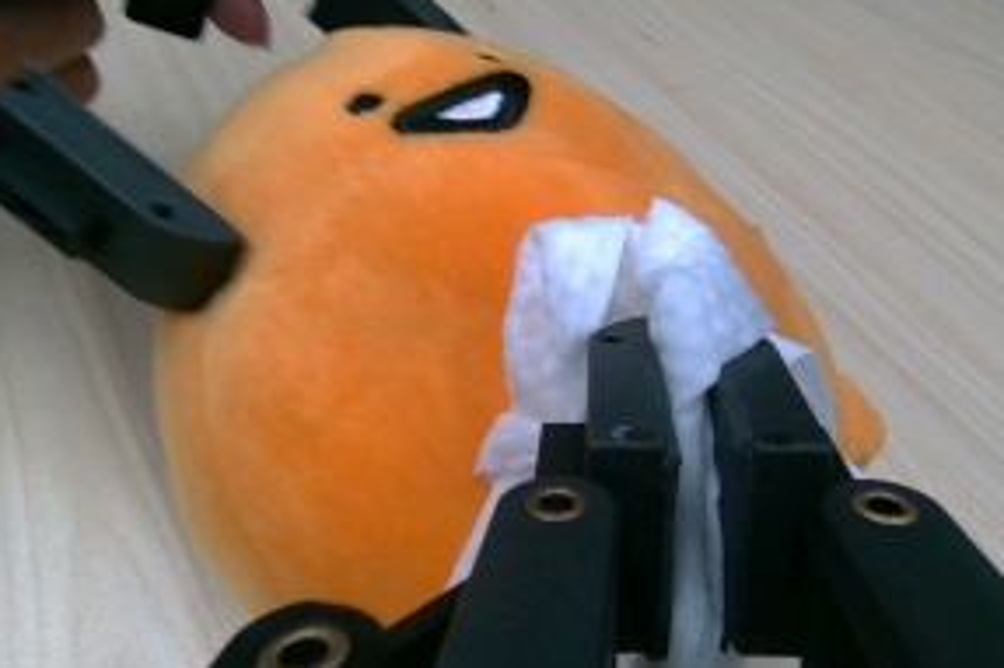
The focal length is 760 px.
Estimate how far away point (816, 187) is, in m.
0.302
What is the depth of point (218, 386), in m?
0.105
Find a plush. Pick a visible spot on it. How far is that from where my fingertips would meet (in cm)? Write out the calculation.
Where the fingertips would meet: at (657, 369), depth ≈ 11.2 cm
Plush: at (421, 141), depth ≈ 11.7 cm
Ahead = object depth − fingertip depth = 11.7 − 11.2 = 0.5 cm
Right of the fingertips ≈ -3.6 cm
Down from the fingertips ≈ -3.5 cm
Total distance = √(ahead² + right² + down²) = √(0.5² + (-3.6)² + (-3.5)²) = 5.0 cm
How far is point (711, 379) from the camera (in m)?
0.090
